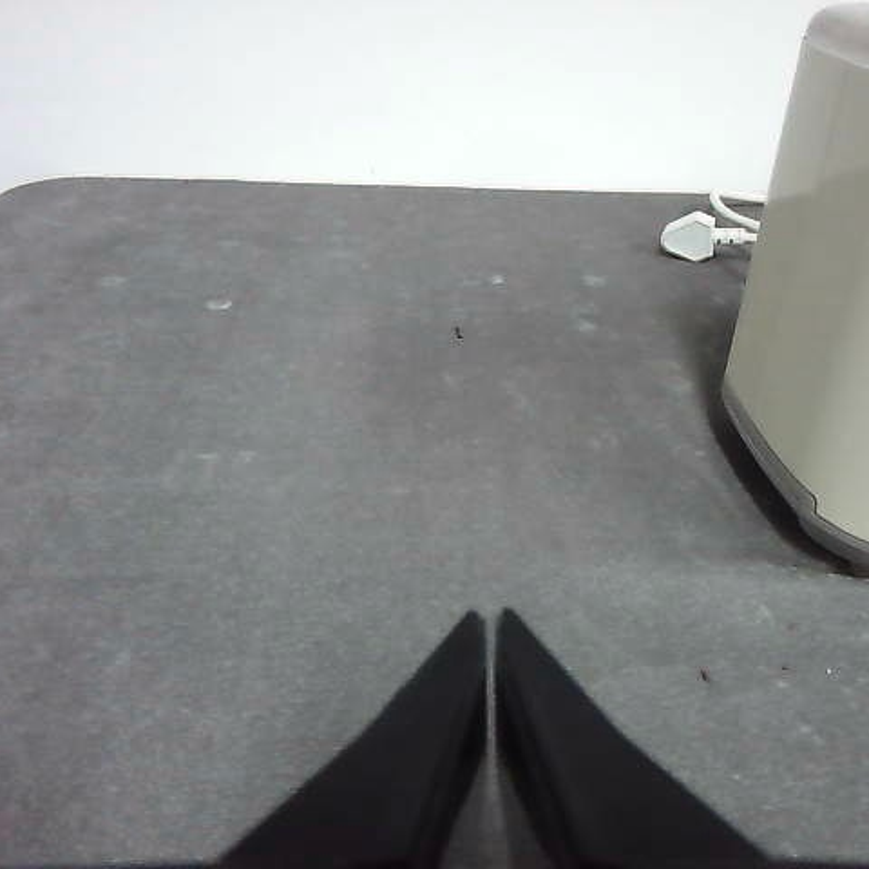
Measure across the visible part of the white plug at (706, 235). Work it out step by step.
True size ≈ 3.3 cm
Edge pixels: (698, 212), (713, 255)
Size in the image = sqrt((713 - 698)^2 + (255 - 212)^2) = 46 px
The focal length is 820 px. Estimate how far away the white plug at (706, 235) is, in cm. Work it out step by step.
Depth = focal length * true size / size in the image = 820 * 3.3 / 46 = 58.8 cm
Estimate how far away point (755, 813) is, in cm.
23.2
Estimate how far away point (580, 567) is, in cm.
31.5
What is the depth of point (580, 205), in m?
0.692
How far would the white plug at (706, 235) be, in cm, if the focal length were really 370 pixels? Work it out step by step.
Depth = focal length * true size / size in the image = 370 * 3.3 / 46 = 26.5 cm
